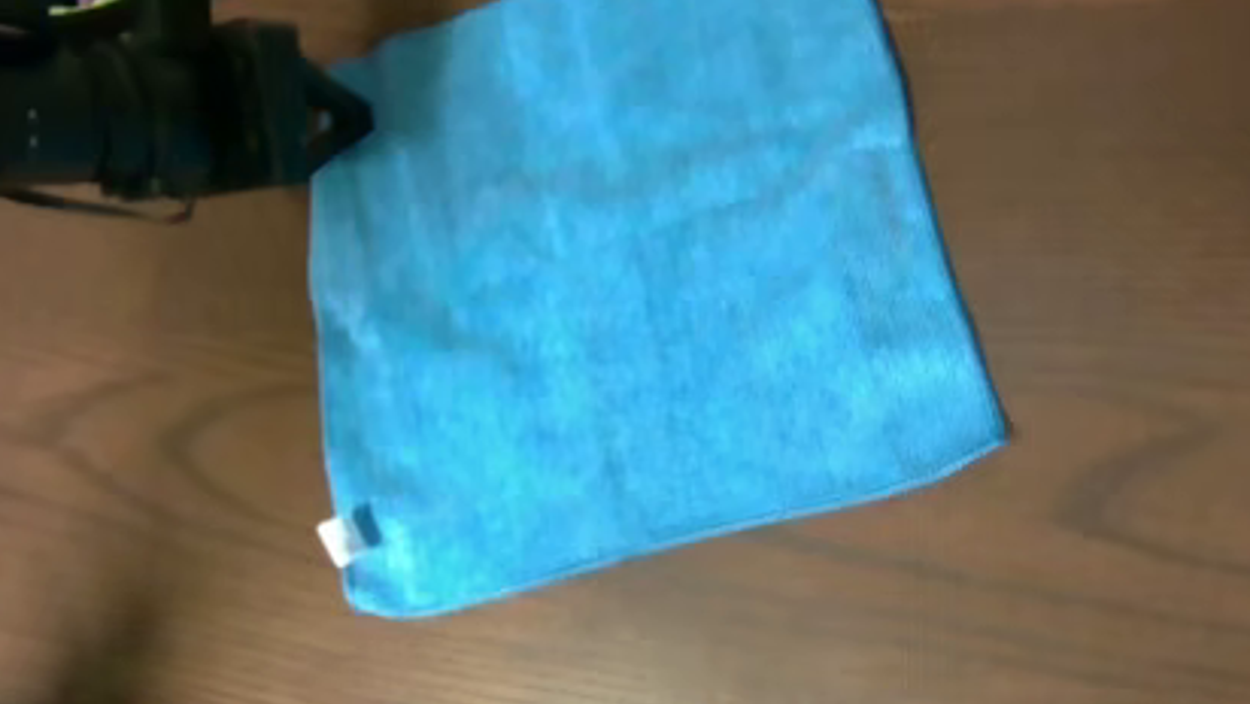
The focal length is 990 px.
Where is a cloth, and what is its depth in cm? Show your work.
Position in the image: (650, 350)
Endpoints: (320, 330), (921, 171)
Size in pixels = sqrt((921 - 320)**2 + (330 - 171)**2) = 622 px
Physical size ~ 30.0 cm
Depth = focal length * physical size / size in pixels = 990 * 30.0 / 622 = 47.7 cm
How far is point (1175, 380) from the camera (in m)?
0.38
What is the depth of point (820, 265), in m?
0.42
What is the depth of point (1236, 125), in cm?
38.6
